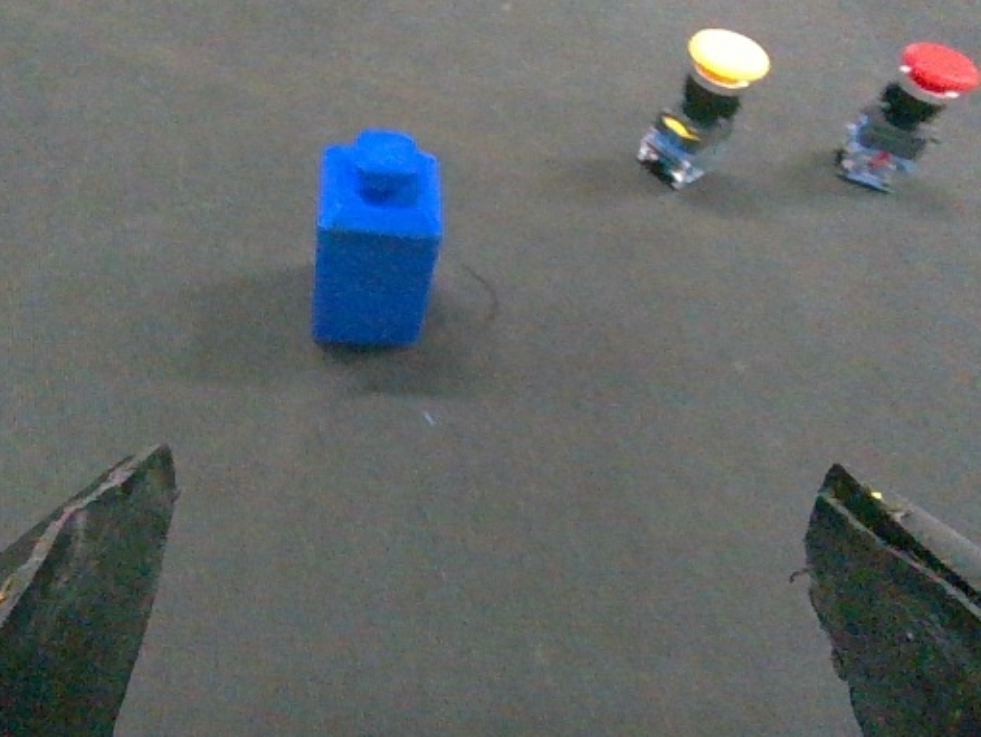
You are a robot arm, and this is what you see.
- end effector to the yellow-capped push button located at (708,102) axial: 328 millimeters
- L/R of the red-capped push button located at (908,112) w.r.t. gripper: Right
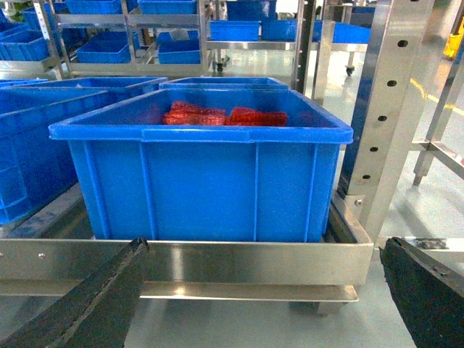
- end effector to the rail located at (217,261) axial: 200 millimeters
- L/R of the rail located at (217,261) w.r.t. gripper: Left
